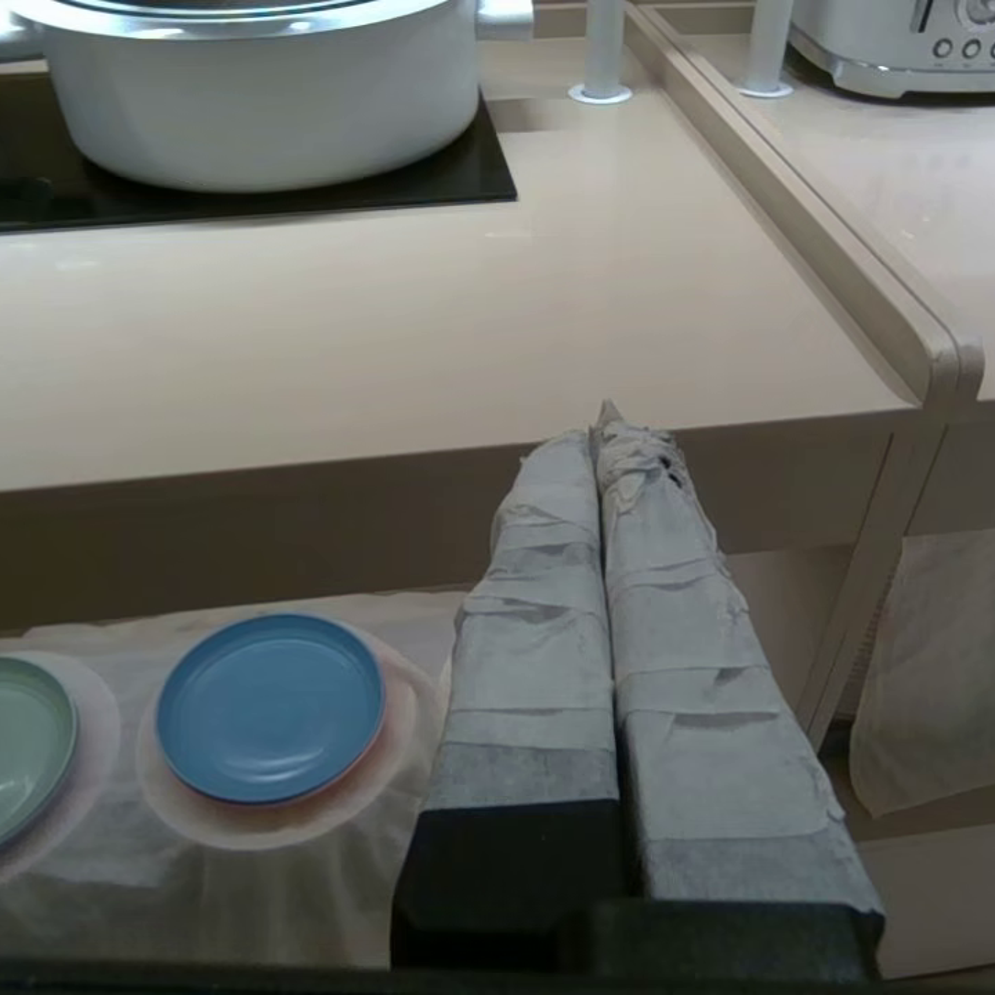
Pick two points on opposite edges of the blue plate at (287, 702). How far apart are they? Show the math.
Actual span: about 18.9 cm
Opposite edges: (161, 745), (380, 672)
Span in pixels = sqrt((380 - 161)^2 + (745 - 672)^2) = 231 px
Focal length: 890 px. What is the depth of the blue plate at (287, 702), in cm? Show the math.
Depth = focal length * actual span / span in pixels = 890 * 18.9 / 231 = 72.8 cm
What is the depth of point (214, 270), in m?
0.53
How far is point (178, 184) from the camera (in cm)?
59.9
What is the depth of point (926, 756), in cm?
80.7
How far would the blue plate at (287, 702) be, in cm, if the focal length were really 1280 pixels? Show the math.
Depth = focal length * actual span / span in pixels = 1280 * 18.9 / 231 = 104.7 cm
